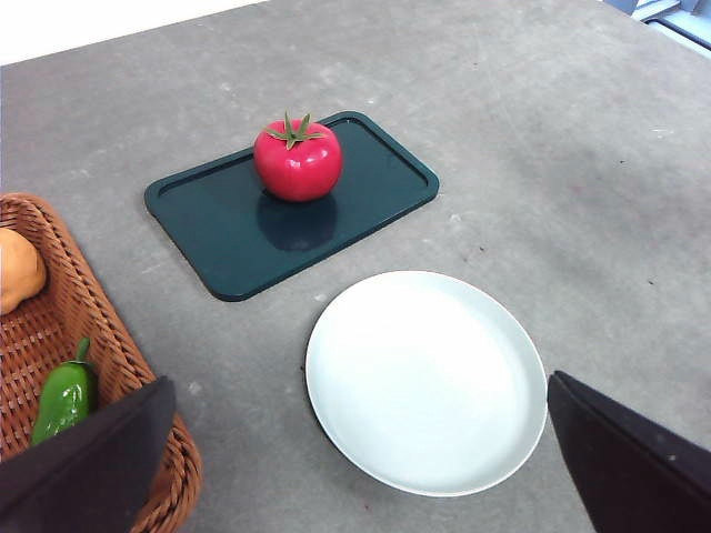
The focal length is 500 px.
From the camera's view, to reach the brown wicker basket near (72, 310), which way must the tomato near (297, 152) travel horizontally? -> left
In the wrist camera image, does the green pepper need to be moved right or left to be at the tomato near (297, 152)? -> right
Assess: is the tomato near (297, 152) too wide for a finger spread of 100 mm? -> no
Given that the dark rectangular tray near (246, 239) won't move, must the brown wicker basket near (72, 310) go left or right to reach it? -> right
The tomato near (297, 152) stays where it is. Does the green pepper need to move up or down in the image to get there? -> up
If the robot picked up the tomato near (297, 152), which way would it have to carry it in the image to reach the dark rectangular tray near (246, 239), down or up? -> down
